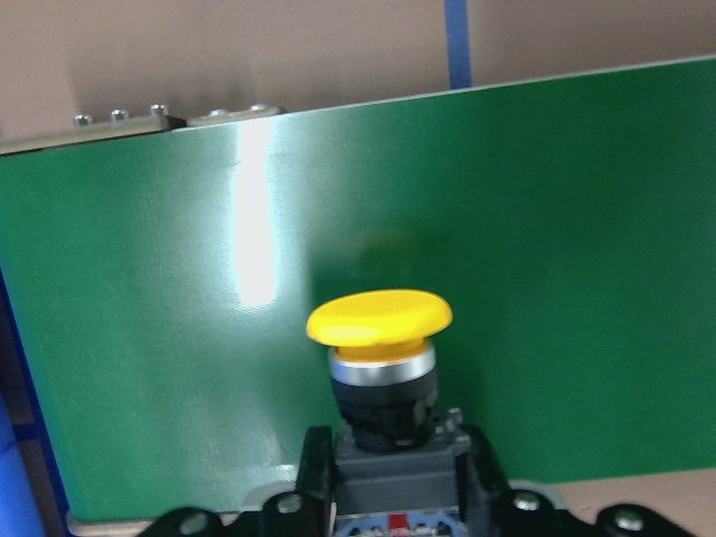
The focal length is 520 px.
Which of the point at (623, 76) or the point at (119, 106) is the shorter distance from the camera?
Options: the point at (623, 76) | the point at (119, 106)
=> the point at (623, 76)
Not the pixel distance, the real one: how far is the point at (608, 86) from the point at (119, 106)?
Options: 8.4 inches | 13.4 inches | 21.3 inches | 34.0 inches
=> 8.4 inches
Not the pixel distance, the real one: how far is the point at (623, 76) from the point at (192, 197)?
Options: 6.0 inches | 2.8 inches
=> 6.0 inches
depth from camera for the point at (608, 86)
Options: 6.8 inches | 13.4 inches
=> 6.8 inches
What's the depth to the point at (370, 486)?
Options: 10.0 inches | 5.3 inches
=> 5.3 inches
